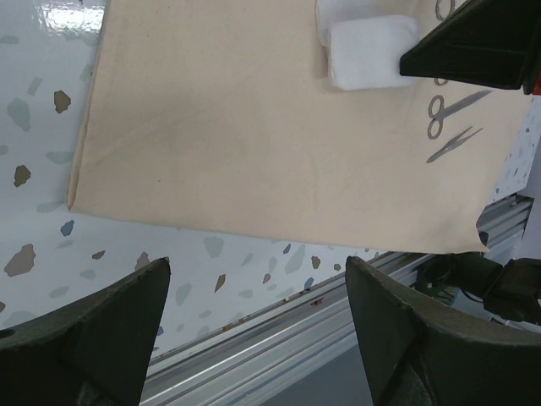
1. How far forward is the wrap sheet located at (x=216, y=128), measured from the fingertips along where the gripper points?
124 mm.
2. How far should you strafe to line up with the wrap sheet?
Left by 35 mm.
